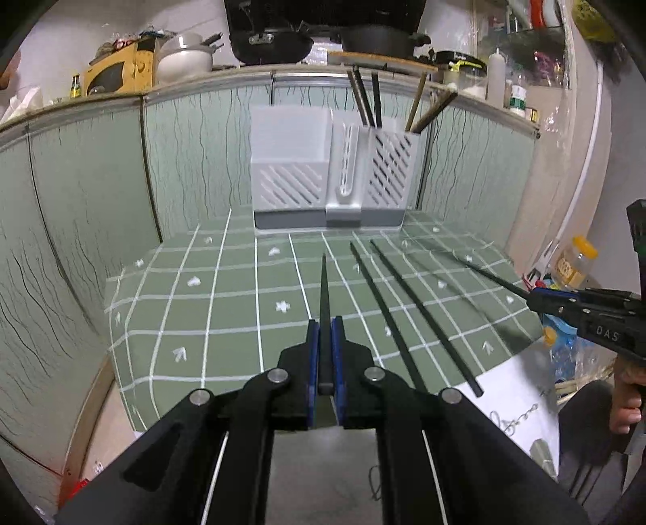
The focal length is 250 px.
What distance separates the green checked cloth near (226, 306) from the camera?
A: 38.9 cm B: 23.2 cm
B
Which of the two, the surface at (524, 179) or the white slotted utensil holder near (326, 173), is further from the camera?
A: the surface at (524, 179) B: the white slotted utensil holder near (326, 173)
A
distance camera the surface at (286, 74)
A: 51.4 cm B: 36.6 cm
A
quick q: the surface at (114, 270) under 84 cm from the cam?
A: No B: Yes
B
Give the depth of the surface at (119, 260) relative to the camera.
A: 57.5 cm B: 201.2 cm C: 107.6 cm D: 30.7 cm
A
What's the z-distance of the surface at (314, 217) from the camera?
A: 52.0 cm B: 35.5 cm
B
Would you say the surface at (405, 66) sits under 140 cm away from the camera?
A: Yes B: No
A
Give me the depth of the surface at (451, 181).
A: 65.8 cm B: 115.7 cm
A
